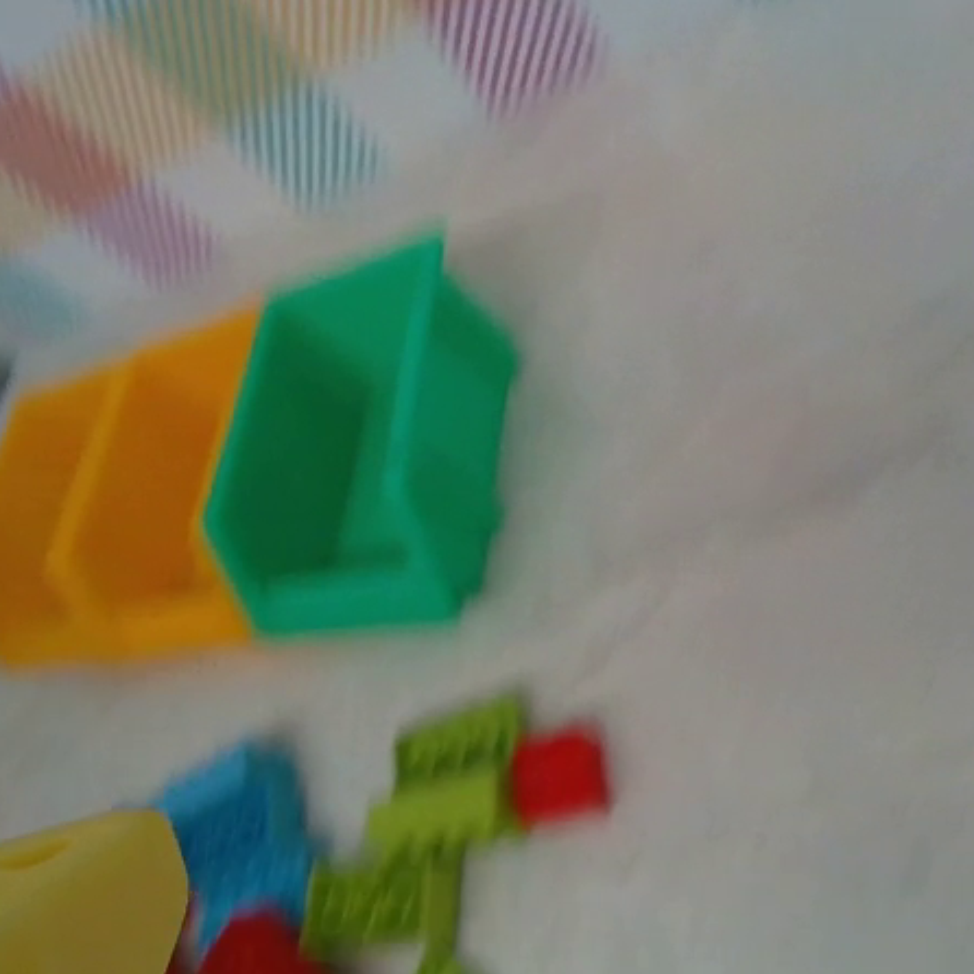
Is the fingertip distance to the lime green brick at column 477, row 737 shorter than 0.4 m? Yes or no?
Yes.
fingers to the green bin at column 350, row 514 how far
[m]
0.404 m.
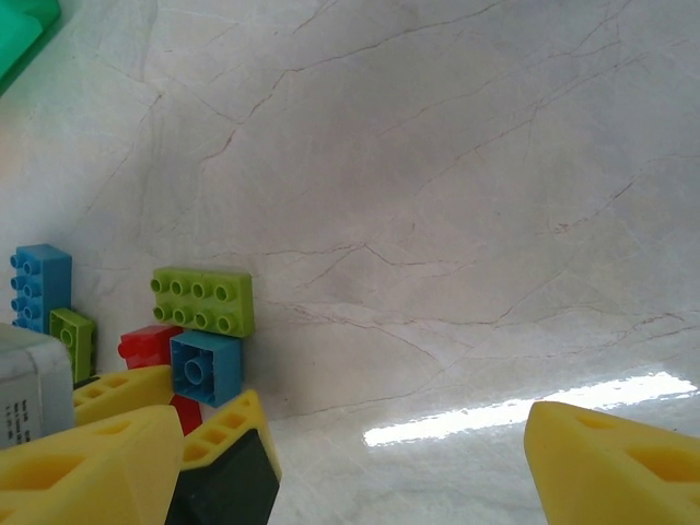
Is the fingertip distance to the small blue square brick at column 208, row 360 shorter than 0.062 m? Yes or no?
No.
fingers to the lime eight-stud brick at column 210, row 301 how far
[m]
0.152 m.
